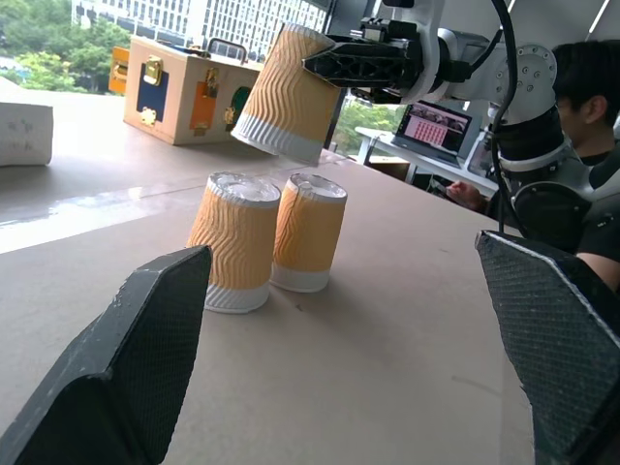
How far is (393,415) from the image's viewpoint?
0.228 metres

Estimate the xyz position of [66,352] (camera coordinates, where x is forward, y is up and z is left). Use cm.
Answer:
(6.1, -1.9, 3.9)

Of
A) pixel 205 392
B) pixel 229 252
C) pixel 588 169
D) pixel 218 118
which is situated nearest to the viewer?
pixel 205 392

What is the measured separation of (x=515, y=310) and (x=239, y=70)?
62.6cm

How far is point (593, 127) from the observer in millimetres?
921

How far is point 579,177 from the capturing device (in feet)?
1.220

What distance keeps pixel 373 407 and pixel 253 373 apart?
0.075m

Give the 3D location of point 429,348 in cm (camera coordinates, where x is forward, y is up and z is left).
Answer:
(30.3, -9.1, -9.4)

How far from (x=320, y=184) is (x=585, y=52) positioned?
3.065 feet

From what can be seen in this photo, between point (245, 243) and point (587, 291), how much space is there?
0.713 ft

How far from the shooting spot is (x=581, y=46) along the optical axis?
2.939ft

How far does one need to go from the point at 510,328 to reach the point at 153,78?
23.99 inches

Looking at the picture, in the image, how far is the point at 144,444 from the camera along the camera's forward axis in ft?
0.209

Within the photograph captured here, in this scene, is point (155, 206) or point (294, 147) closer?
point (294, 147)

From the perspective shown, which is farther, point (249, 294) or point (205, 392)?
point (249, 294)

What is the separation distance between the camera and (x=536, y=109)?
34.1 cm

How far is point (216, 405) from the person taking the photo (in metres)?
0.197

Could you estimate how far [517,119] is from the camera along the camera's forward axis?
0.349 m

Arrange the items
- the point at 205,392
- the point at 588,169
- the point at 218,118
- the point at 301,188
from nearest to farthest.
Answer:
the point at 205,392 → the point at 301,188 → the point at 588,169 → the point at 218,118

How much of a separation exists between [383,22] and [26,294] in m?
0.318

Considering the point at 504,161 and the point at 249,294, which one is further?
the point at 504,161

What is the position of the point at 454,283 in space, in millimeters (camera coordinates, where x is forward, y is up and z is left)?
(423, -55, -160)

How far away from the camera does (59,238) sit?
0.289m
